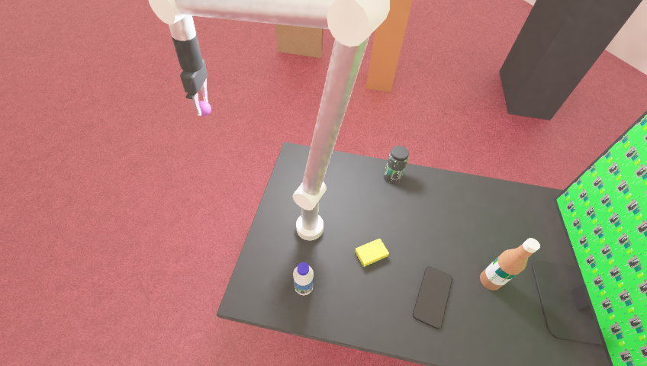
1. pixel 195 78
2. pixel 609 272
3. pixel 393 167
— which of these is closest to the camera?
pixel 195 78

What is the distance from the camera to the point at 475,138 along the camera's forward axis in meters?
2.421

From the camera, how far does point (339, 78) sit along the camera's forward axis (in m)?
0.532

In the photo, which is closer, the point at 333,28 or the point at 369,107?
the point at 333,28

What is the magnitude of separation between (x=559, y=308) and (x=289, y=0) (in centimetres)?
102.1

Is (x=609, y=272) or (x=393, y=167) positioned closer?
(x=609, y=272)

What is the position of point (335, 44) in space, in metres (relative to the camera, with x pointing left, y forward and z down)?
(-0.018, 0.498, -0.210)

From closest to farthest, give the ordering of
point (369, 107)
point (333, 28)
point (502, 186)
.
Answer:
point (333, 28) → point (502, 186) → point (369, 107)

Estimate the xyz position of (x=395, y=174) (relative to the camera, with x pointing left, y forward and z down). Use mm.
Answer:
(-244, 1111, -27)

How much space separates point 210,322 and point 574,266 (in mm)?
1498

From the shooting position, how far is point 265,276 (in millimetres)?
942

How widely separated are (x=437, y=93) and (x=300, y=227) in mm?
2192

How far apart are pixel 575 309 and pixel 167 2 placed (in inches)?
48.40

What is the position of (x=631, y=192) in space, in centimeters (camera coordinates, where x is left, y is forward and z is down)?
(-72.3, 77.0, 2.2)

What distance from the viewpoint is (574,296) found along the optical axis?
0.919m

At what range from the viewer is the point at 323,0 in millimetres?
462

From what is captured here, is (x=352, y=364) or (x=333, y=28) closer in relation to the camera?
(x=333, y=28)

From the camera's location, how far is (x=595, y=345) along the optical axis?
85.6 centimetres

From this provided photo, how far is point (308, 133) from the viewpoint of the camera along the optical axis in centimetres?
240.1

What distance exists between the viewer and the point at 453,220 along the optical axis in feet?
3.527

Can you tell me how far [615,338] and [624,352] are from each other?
0.033 metres

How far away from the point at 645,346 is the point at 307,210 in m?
0.797

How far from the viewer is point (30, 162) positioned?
2156mm
